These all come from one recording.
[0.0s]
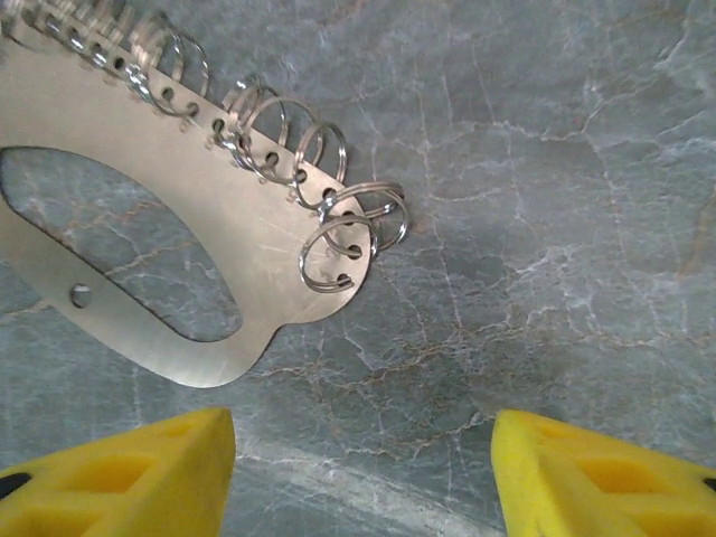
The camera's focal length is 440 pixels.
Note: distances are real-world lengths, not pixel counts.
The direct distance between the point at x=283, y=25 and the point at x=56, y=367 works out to 0.13m.
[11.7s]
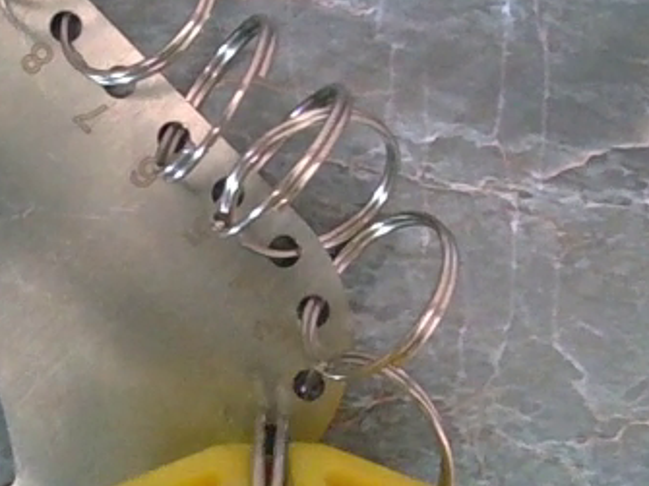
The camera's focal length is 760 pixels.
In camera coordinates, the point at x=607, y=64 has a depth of 0.10m.
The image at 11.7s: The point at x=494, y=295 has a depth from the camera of 0.10m.
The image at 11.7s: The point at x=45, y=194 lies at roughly 0.10m from the camera.
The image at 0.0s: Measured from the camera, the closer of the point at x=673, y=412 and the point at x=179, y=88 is the point at x=673, y=412.
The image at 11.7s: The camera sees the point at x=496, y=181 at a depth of 0.10m.
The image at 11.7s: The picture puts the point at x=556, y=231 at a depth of 0.10m.
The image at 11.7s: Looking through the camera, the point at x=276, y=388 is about 0.10m away.
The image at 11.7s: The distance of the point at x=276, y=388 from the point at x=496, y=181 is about 0.04m.
